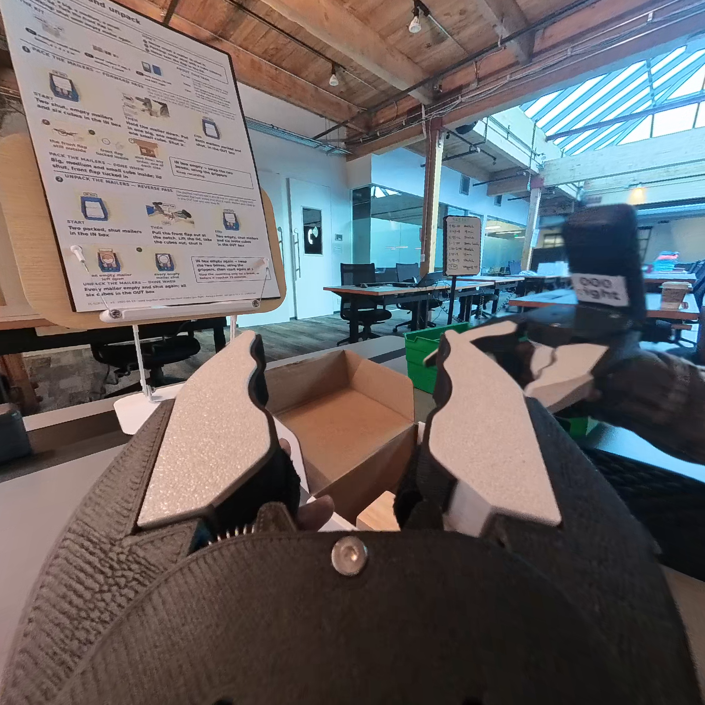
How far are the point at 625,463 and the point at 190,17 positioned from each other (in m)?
4.960

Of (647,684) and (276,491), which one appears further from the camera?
(276,491)

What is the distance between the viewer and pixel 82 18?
15.48 inches

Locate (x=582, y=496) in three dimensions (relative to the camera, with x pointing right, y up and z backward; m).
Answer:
(0.048, -0.030, -0.062)

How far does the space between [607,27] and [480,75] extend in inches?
50.61

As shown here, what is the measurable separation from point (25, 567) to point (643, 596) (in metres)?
0.362

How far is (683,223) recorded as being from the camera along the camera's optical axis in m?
4.771

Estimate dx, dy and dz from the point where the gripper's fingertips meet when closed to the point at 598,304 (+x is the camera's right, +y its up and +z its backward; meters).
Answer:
(0.211, 0.031, -0.110)

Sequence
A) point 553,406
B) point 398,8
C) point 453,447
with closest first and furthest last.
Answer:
point 453,447, point 553,406, point 398,8

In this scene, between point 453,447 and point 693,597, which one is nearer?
point 453,447

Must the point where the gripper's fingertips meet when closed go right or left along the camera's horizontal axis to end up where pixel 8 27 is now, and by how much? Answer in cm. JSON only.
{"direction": "left", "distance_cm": 39.7}

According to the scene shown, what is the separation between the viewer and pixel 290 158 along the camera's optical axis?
484.1 centimetres

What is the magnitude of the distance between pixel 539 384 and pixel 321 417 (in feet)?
0.674

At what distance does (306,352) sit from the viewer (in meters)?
3.455

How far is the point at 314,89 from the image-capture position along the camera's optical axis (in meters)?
4.254

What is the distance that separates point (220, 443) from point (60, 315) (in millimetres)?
440

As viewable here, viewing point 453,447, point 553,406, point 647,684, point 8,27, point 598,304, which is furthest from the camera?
point 8,27

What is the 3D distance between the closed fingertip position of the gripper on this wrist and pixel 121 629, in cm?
11.7

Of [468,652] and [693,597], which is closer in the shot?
[468,652]

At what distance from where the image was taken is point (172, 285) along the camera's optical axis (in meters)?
0.438

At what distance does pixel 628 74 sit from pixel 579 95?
0.556 m

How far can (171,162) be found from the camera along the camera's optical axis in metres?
0.446

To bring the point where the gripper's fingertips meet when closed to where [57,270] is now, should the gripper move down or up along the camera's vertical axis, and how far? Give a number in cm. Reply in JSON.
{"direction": "up", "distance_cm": 9.0}

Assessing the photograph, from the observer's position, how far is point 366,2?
293.1 cm

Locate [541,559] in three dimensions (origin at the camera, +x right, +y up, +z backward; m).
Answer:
(0.033, -0.036, -0.052)

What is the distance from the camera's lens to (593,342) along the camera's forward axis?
0.217 metres

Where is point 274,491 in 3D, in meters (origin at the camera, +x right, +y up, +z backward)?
(-0.020, -0.035, -0.074)
